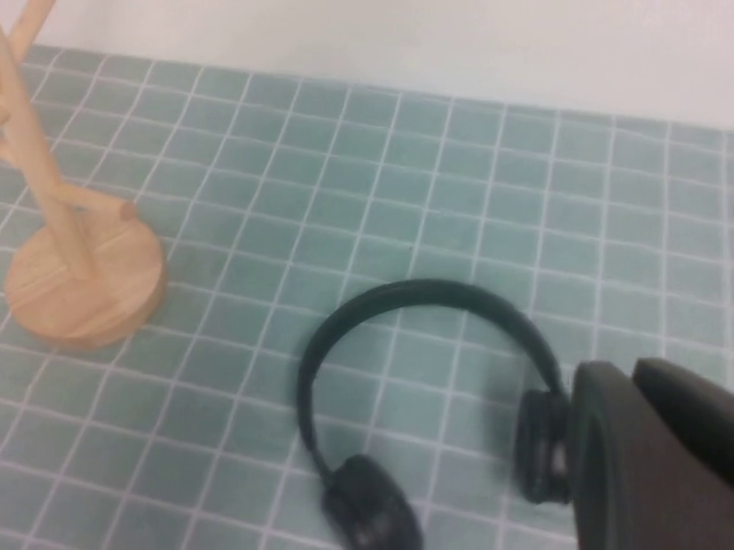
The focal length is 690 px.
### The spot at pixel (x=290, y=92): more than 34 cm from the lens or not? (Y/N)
Y

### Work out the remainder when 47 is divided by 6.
5

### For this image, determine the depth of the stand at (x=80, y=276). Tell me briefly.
The stand at (x=80, y=276) sits about 52.6 cm away.

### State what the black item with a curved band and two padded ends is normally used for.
Listening to audio

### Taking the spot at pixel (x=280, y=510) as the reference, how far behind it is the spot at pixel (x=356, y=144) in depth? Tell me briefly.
Close to 18.7 cm.

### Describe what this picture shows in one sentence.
Black headphones lie on a green tiled surface near a wooden stand with pegs, with part of a dark gripper at the lower right.

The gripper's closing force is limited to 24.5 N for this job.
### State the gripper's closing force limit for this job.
The closing force limit is 24.5 N.

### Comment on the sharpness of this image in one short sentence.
The image is somewhat soft and blurry.

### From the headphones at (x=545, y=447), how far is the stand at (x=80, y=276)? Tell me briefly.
Just about 35.4 cm.

